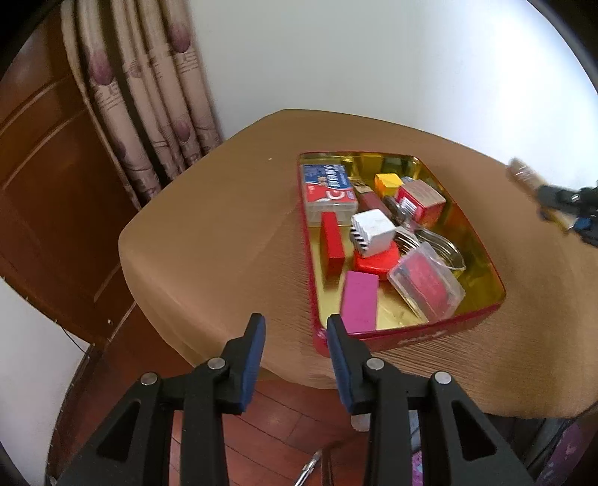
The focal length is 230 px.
Question: What's the straight distance from the pink block seen at <359, 303> over to the red tin seen at <374, 342>? Measure in cm.
Answer: 4.5

Question: distance camera the pink block seen at <359, 303>
Measure in cm.
Answer: 19.4

Question: How far is the red tin seen at <374, 342> from where the picture was taken? Measure in cm.
Answer: 15.6

Question: Can you tell how far the white cube seen at <372, 232> is from the camera? Measure in cm.
Answer: 20.2

